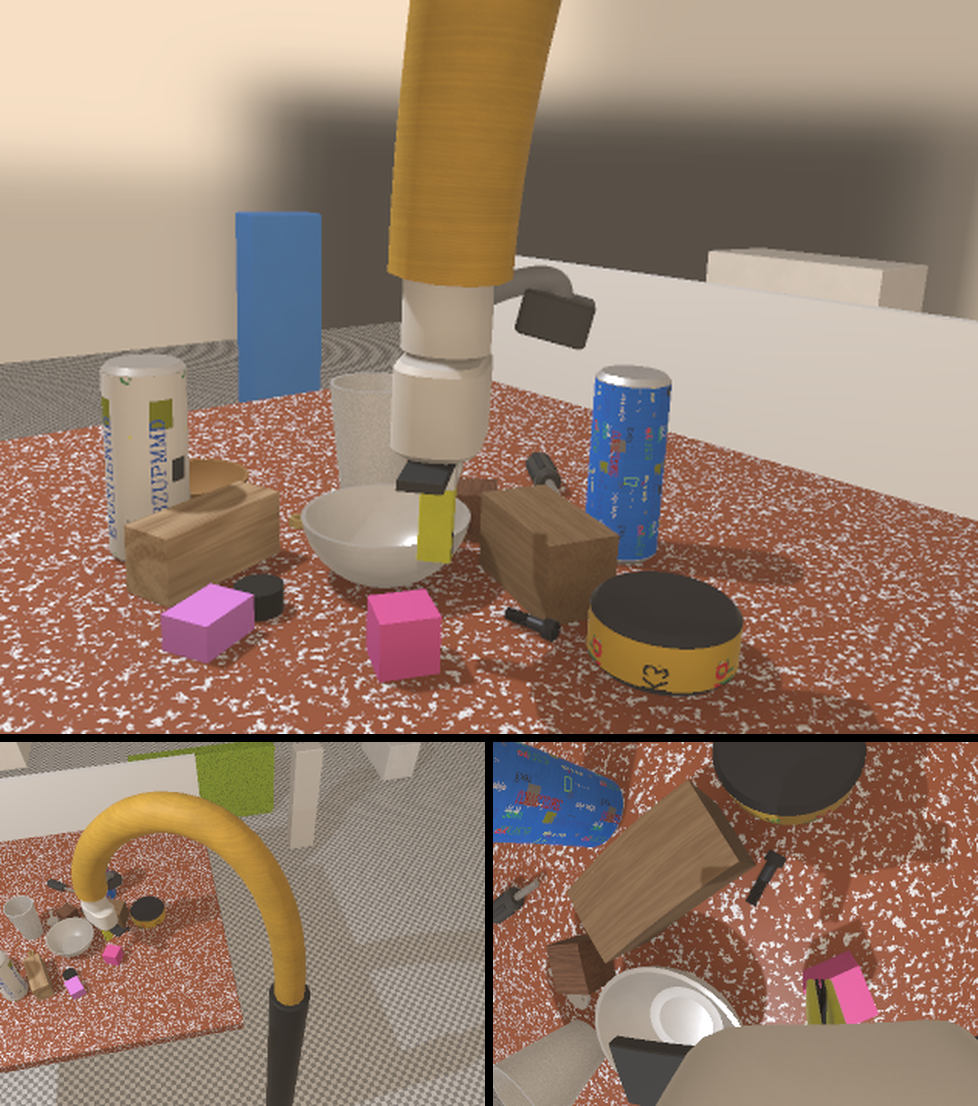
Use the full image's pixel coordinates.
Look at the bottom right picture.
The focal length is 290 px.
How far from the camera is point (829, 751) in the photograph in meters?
0.125

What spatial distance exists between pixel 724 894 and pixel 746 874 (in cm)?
1.9

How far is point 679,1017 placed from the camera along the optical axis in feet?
0.670

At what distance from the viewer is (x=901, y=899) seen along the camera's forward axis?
0.527ft

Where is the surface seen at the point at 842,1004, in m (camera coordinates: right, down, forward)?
(0.059, 0.045, 0.147)

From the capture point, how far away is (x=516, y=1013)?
263 mm

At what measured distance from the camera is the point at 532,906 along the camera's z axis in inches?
8.97

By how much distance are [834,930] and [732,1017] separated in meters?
0.083

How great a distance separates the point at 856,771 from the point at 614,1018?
0.219 m

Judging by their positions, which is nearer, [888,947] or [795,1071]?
[795,1071]

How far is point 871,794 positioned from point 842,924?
0.287 feet

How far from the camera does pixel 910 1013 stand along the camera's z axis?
0.170m

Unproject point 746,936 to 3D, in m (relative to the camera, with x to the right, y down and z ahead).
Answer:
(0.007, 0.008, 0.187)

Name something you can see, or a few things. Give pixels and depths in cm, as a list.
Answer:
- bowl [661, 1007]: 20.6 cm
- cup [547, 1077]: 15.8 cm
- block [657, 871]: 13.7 cm
- cube [579, 965]: 17.8 cm
- bolt [766, 875]: 16.8 cm
- can [789, 755]: 13.0 cm

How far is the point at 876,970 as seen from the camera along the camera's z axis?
0.563 ft

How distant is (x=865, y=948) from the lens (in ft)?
0.561
